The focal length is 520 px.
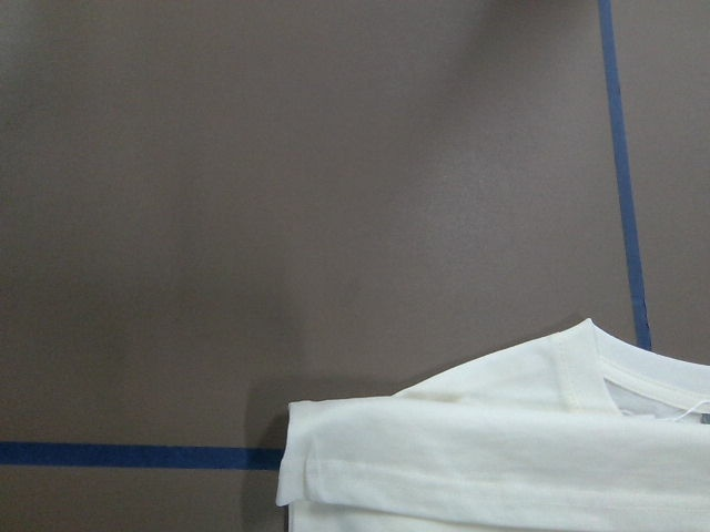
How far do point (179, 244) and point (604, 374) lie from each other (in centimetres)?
23.9

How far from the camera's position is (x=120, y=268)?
254 millimetres

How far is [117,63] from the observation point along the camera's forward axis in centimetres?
28.1

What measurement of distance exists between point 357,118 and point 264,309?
12.5 cm

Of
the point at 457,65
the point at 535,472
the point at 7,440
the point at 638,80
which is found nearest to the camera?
the point at 7,440

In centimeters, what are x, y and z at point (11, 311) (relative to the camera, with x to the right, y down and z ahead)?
(-16.0, 2.0, 24.0)

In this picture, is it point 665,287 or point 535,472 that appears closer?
point 535,472

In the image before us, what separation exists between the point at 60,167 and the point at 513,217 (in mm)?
247

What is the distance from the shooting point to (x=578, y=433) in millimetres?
267

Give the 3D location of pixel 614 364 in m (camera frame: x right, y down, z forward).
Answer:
(0.145, 0.053, 0.289)

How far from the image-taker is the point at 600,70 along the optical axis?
346 mm

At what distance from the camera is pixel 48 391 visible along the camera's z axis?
0.23m

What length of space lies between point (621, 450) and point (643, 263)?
0.11 m

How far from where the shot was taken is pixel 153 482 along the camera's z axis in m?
0.23

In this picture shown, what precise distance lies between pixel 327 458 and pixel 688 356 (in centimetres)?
22.1

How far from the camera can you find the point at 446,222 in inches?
11.60

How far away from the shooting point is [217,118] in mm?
284

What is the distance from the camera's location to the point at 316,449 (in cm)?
24.2

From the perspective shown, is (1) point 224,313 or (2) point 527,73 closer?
(1) point 224,313

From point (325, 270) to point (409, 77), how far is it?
135 mm

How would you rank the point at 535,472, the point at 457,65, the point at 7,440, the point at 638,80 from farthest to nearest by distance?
the point at 638,80, the point at 457,65, the point at 535,472, the point at 7,440

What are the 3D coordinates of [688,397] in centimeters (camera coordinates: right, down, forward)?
(19.0, 7.3, 29.3)
